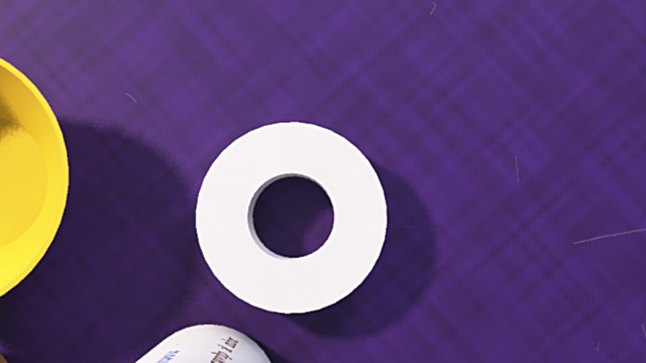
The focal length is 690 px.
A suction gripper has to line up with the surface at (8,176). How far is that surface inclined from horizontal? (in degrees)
0
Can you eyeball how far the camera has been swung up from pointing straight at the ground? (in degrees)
3
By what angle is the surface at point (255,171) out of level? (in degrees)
0
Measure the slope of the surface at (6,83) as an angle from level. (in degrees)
63
